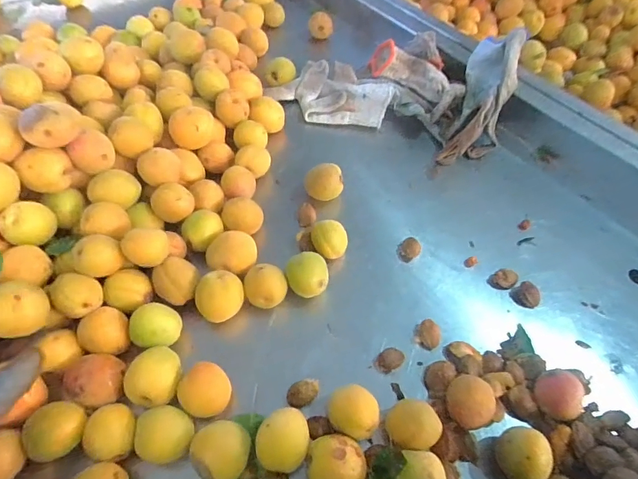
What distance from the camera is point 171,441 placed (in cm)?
28.8

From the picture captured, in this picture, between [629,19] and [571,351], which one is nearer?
[571,351]

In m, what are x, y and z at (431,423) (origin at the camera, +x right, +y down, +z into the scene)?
(0.084, 0.138, 0.298)

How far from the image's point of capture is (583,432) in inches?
12.10

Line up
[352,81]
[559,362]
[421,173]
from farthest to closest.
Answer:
[352,81] > [421,173] > [559,362]

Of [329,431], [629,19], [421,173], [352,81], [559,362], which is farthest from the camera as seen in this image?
[629,19]

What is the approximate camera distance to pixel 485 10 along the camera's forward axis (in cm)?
70.5

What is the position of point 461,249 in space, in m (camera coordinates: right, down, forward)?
(0.154, 0.011, 0.429)

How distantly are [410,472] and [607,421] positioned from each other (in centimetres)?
17.6

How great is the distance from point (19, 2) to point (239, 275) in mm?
712

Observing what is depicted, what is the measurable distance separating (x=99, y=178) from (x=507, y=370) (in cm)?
40.6

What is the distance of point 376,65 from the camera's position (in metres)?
0.54

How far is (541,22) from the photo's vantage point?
70.0 cm

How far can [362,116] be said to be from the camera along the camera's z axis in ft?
1.73

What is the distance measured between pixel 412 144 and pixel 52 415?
47.3cm

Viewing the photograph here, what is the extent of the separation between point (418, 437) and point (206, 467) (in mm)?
152

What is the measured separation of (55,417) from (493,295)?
38.9 cm

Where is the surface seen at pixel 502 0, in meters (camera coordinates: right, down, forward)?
(0.328, -0.428, 0.711)

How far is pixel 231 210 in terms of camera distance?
0.41m

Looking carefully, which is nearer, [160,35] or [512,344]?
[512,344]

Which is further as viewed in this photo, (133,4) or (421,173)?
(133,4)

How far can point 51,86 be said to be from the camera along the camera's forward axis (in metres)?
0.43

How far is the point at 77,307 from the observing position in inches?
12.58
